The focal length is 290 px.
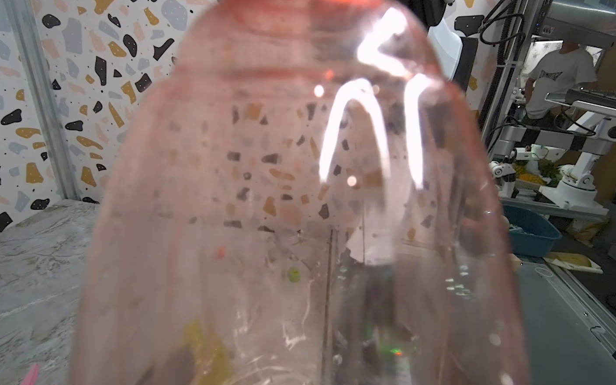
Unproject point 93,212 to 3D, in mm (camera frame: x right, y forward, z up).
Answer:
(-534, 750, -47)

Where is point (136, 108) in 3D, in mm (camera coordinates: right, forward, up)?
(-417, 730, 192)

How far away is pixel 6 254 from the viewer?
1.959 feet

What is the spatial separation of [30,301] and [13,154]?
1.222 ft

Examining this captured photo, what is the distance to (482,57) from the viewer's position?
1.899 ft

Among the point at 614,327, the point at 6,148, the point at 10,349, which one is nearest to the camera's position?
the point at 10,349

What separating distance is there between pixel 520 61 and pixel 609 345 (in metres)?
0.514

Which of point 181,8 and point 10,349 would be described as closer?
point 10,349

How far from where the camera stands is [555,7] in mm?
411

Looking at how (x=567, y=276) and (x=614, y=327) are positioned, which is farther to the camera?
(x=567, y=276)

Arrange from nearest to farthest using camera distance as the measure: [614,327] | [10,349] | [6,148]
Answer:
[10,349] → [614,327] → [6,148]

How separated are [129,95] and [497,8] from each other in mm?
807

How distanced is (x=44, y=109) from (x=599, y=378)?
1.236 metres

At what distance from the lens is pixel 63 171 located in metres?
0.793

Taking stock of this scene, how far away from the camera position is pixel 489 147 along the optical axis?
23.96 inches

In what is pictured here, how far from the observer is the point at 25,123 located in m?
0.702

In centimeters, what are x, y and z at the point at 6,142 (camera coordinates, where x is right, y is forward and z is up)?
(-66.7, 67.3, 10.5)

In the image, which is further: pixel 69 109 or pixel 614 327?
pixel 69 109

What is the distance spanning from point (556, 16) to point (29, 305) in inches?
36.56

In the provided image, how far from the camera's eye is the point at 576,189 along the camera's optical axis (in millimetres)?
965

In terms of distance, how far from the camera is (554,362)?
0.481 m

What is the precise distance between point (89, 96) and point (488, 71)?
2.988 feet

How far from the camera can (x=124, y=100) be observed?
72.6cm
